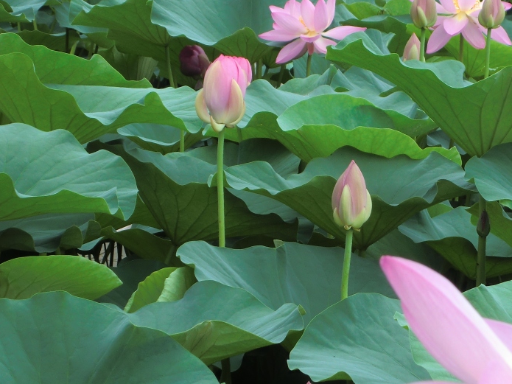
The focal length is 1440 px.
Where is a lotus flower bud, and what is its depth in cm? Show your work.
Position in the image: (225, 91)
Endpoints: (214, 130), (235, 57)
Span in the image = √((235 − 214)² + (130 − 57)²) = 76 px
True span ≈ 11.3 cm
Distance from the camera = focal length × true span ÷ span in the image = 1440 × 11.3 ÷ 76 = 214.1 cm
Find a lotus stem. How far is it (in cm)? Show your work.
Position in the image: (220, 194)
Endpoints: (219, 131), (222, 248)
Span in the image = √((222 − 219)² + (248 − 131)²) = 117 px
True span ≈ 17.8 cm
Distance from the camera = focal length × true span ÷ span in the image = 1440 × 17.8 ÷ 117 = 219.1 cm
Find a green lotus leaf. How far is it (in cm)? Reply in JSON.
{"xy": [479, 101], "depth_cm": 233.3}
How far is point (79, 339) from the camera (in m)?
1.935
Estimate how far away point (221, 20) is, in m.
3.294
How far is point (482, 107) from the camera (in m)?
2.350
